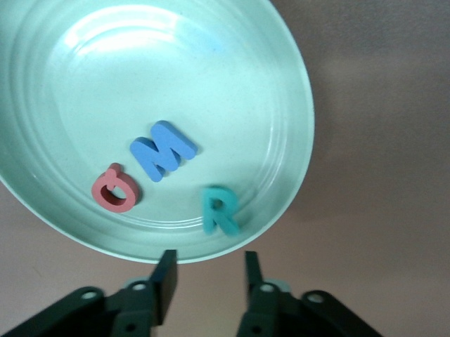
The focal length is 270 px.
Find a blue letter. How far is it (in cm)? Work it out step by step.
Position in the image: (157, 157)
Opposite edges: (150, 131), (177, 167)
Size in the image = √((177 − 150)² + (167 − 131)²) = 45 px
Physical size ≈ 2.8 cm
Distance = focal length × physical size ÷ size in the image = 270 × 2.8 ÷ 45 = 16.8 cm
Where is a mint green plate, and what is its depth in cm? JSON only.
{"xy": [95, 70], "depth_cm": 15.9}
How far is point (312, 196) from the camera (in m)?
0.198
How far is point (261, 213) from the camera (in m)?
0.184
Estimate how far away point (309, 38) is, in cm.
14.7
